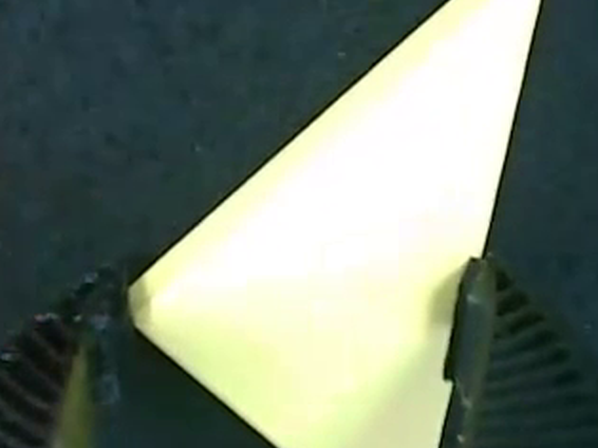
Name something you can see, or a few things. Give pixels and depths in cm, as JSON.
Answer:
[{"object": "flat yellow triangle", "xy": [350, 251], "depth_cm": 12.2}]

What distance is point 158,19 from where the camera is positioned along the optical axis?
0.344 feet

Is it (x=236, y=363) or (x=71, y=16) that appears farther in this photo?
(x=236, y=363)

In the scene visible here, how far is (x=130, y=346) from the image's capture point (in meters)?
0.12

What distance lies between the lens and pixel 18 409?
0.10 meters

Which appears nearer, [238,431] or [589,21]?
[589,21]

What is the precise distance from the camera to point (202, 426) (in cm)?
13.2

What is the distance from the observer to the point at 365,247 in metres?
0.12

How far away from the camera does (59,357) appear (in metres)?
0.10

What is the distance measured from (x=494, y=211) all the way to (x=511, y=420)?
0.119ft

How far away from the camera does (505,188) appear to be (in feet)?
0.41

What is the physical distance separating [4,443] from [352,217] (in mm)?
54

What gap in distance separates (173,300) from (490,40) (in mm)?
55

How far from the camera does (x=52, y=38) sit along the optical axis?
0.10m

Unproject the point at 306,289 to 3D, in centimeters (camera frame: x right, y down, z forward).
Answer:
(0.1, 0.9, 12.2)

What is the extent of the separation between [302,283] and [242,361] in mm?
15

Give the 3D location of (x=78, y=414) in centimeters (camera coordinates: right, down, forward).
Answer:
(-2.6, 2.3, 10.3)
